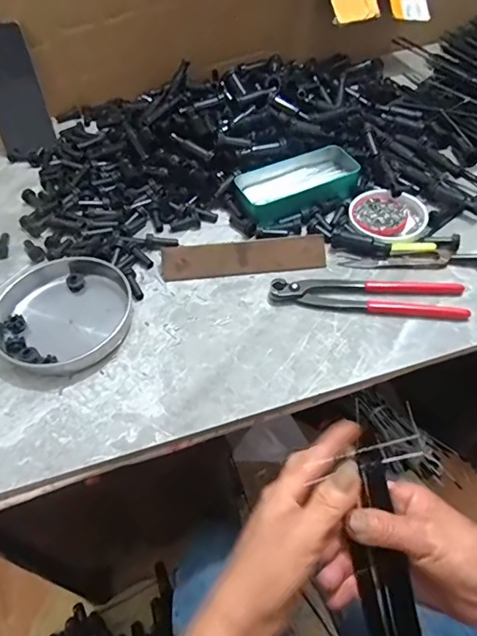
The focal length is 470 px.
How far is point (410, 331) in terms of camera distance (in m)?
0.470

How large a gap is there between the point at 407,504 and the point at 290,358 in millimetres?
167

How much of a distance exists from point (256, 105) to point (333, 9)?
0.761 feet

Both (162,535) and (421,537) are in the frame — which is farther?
(162,535)

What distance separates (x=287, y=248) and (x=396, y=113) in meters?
0.331

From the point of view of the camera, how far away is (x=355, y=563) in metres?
0.339

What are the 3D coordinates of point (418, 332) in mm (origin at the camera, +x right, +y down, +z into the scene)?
(180, 15, 469)

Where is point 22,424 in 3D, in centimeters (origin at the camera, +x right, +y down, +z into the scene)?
(-19.7, 9.7, 43.1)

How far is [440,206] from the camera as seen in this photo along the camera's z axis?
1.914 ft

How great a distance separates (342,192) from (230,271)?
0.600ft

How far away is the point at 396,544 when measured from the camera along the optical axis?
319mm

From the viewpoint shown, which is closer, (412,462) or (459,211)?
(459,211)

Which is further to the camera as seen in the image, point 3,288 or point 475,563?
point 3,288

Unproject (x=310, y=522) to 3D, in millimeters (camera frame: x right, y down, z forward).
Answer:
(45, 128, 294)

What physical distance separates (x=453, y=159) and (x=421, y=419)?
0.620 metres

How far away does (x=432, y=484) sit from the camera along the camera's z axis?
44.09 inches

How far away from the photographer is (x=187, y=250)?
52.6 cm

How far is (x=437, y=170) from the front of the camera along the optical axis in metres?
0.615

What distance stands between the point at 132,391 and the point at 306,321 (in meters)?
0.187

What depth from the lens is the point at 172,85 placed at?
74.9 cm

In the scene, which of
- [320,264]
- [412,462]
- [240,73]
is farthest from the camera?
[412,462]

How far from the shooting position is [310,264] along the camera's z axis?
527 millimetres

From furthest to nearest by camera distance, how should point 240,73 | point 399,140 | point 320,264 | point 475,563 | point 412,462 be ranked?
point 412,462 > point 240,73 > point 399,140 > point 320,264 > point 475,563
